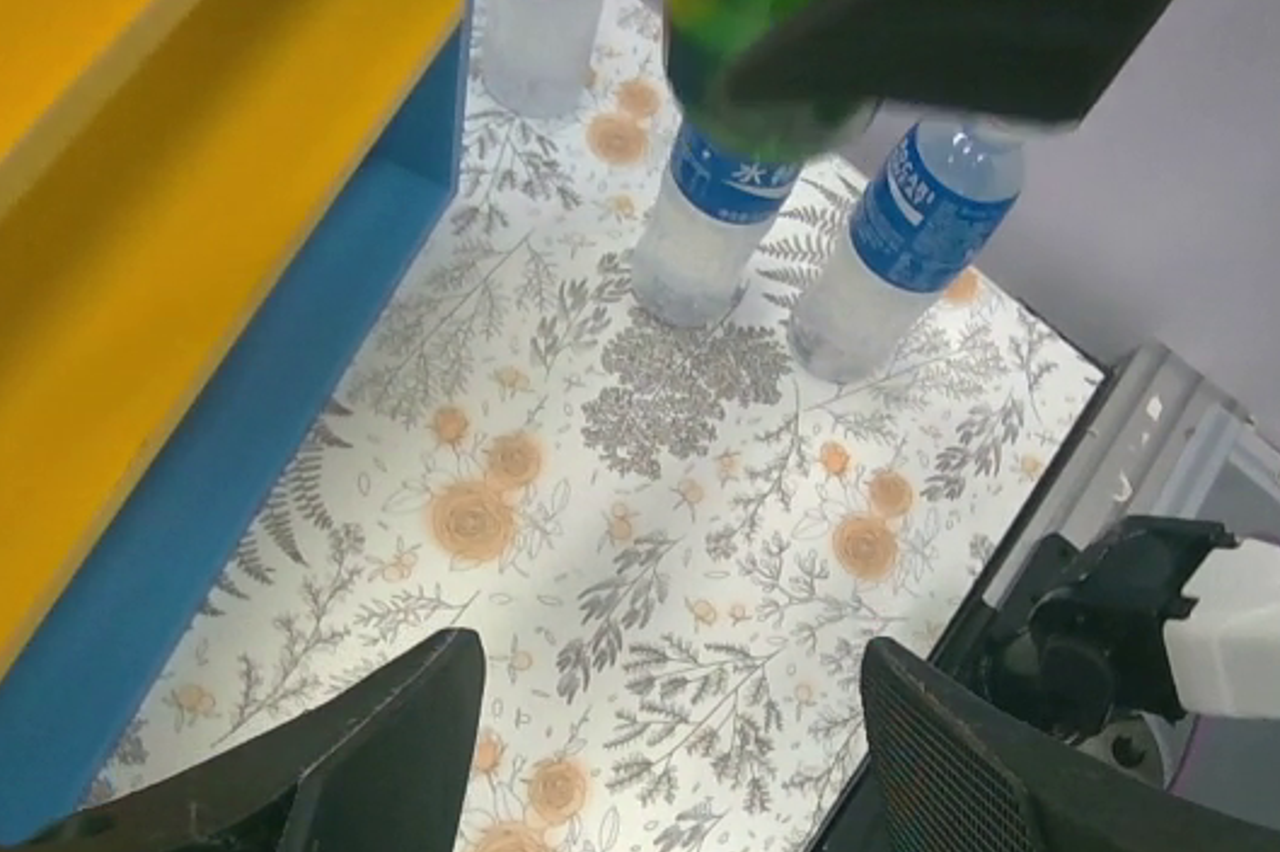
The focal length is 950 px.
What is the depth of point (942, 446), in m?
0.584
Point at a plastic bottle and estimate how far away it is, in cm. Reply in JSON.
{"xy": [717, 209], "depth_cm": 47.0}
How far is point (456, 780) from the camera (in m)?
0.137
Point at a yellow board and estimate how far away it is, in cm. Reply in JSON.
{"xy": [71, 342], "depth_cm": 32.2}
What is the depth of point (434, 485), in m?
0.489
